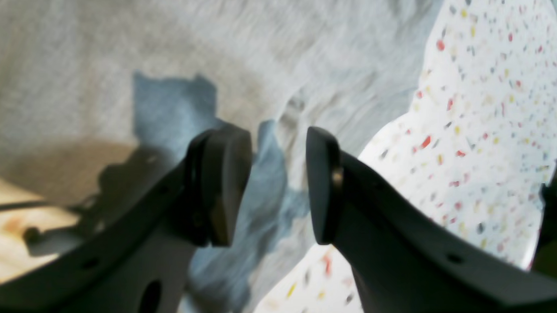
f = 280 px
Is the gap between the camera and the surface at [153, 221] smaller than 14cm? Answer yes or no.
yes
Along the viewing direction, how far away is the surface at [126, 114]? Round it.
about 14cm
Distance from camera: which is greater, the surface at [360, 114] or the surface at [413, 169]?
the surface at [413, 169]
